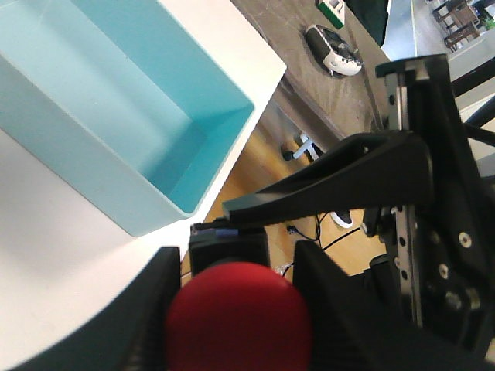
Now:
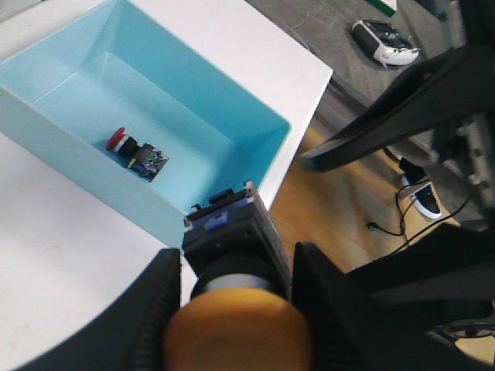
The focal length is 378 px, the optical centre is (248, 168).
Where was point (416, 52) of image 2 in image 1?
[360, 66]
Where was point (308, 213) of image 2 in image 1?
hidden
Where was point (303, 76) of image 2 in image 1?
[260, 66]
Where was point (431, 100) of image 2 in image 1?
moved
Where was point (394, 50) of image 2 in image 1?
[342, 59]
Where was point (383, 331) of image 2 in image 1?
on the gripper
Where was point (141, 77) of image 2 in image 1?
[92, 24]
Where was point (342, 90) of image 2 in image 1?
[291, 89]
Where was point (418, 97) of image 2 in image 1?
moved
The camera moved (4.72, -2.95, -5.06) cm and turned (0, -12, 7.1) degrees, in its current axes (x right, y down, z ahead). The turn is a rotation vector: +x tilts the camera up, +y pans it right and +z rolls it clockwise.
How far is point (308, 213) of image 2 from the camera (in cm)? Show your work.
Same point in image 1: hidden, so can't triangulate
Estimated depth ≈ 192.7 cm
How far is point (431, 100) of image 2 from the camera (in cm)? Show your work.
Same point in image 1: it moved, so can't triangulate
Estimated depth ≈ 14.6 cm
